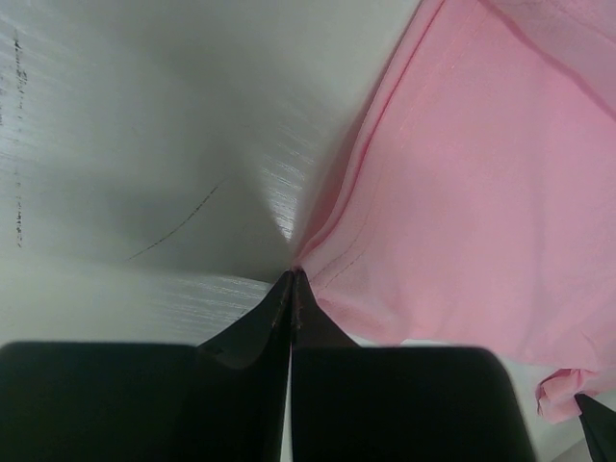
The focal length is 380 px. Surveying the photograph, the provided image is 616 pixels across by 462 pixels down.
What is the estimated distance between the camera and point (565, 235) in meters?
0.21

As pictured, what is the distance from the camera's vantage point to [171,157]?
0.11 m

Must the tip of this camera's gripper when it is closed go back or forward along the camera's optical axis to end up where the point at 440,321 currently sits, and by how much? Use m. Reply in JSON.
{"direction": "forward", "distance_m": 0.063}

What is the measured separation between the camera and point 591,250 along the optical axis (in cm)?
23.3

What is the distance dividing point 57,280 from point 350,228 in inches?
3.95

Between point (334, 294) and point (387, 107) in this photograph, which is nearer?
point (387, 107)

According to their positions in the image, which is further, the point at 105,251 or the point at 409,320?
the point at 409,320

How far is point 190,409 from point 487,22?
0.14 m

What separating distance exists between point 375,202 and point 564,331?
0.801 ft

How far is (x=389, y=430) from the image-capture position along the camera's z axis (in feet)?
0.10

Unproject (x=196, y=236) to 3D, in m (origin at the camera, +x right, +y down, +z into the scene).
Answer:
(-0.036, 0.001, 0.124)

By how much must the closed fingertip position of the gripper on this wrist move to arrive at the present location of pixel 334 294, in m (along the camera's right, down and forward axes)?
(0.017, 0.009, 0.014)

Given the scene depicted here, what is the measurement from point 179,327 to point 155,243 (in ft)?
0.14

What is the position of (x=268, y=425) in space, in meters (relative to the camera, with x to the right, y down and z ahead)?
(-0.007, 0.031, 0.062)

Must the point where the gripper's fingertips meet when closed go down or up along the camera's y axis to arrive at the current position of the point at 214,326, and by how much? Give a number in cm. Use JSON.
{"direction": "down", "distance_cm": 2.0}

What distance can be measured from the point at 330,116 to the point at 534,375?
35.0 centimetres

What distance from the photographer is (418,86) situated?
121 mm

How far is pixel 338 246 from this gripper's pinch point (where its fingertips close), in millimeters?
22

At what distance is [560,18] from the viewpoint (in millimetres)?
120

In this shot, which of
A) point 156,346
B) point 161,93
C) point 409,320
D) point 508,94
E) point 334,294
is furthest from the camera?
point 409,320

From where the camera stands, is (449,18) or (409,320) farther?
(409,320)

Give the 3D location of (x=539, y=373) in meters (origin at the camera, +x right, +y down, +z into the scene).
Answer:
(0.216, 0.130, 0.348)

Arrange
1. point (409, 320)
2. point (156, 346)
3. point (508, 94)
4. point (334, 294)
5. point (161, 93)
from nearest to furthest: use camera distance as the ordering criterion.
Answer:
point (156, 346)
point (161, 93)
point (508, 94)
point (334, 294)
point (409, 320)

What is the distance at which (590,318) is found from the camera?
0.30 m

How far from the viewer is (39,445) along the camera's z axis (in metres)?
0.03

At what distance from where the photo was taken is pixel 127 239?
0.12m

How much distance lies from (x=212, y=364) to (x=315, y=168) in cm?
9.5
